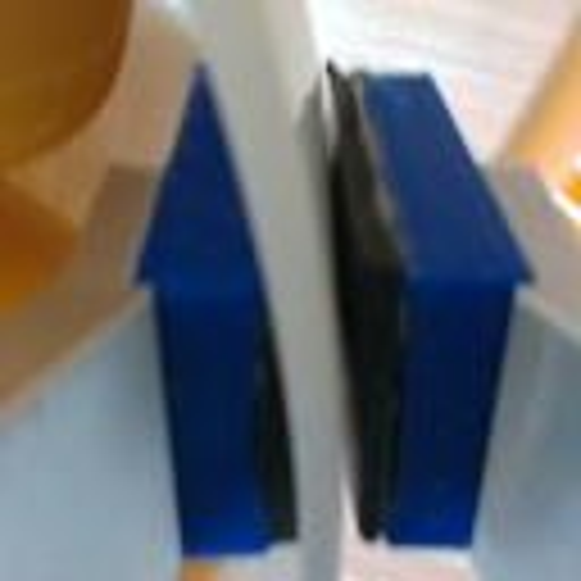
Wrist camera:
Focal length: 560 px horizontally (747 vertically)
The distance between the lens and the surface at (537, 43) is 250 mm.
The direct distance between the surface at (510, 111) and the surface at (565, 70) works out to 26 mm.
From where the picture was taken, the surface at (565, 70) is about 249 mm away.
